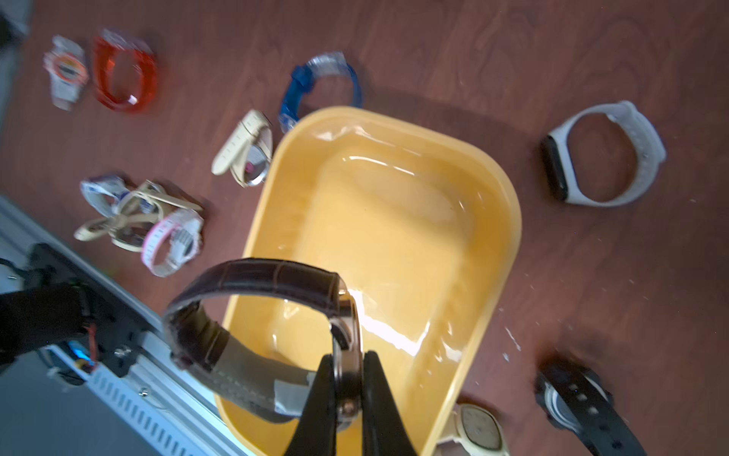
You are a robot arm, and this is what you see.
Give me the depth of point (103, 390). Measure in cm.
30.9 centimetres

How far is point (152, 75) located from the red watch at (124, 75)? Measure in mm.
42 millimetres

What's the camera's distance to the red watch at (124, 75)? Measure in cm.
28.6 centimetres

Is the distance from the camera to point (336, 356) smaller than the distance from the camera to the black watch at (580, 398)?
yes

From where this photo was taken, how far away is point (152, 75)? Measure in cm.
27.5 centimetres

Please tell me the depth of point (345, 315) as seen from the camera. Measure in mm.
73 millimetres

